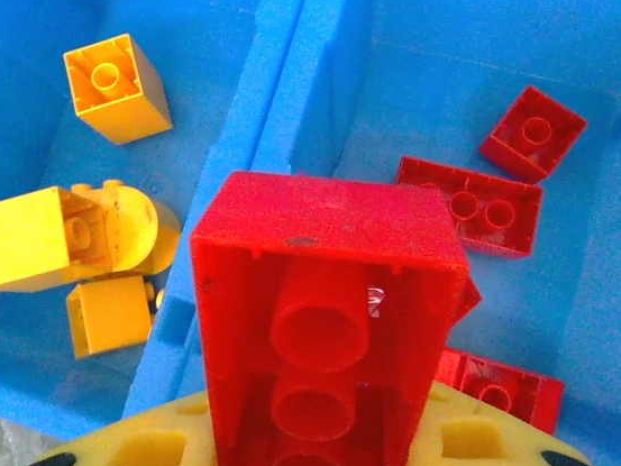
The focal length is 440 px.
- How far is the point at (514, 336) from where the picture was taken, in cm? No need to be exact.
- The point at (514, 336) sits 21 cm from the camera.
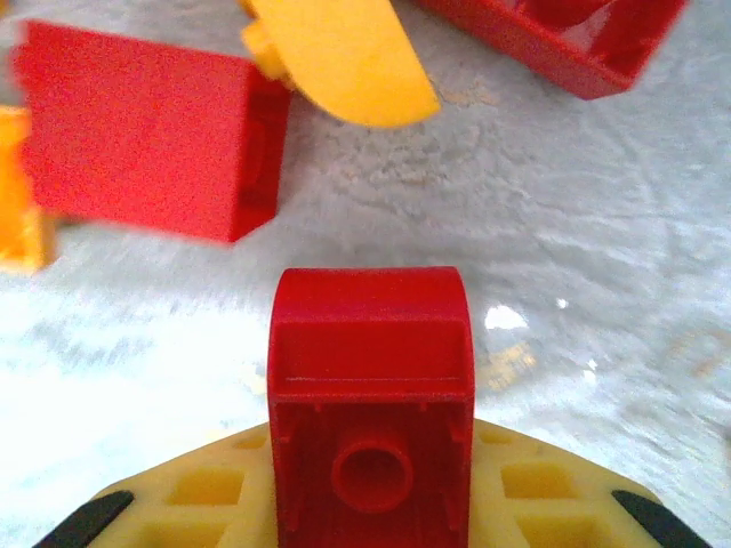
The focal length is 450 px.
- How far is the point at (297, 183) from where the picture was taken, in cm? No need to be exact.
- The point at (297, 183) sits 11 cm from the camera.
